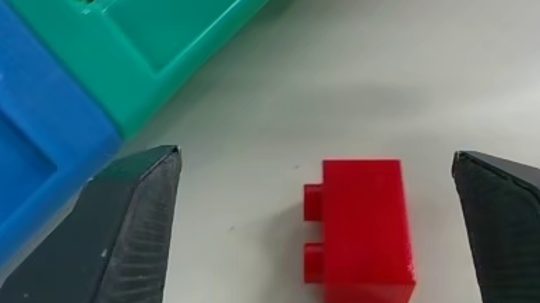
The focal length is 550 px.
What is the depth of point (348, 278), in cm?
11.8
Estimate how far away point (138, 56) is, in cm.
13.4
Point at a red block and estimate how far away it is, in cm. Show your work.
Location: (363, 233)
Edge pixels: (321, 235), (410, 235)
Apparent span = 410 - 321 = 89 px
Real span ≈ 2.0 cm
Distance = focal length * real span / apparent span = 550 * 2.0 / 89 = 12.4 cm
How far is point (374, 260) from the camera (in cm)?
12.0
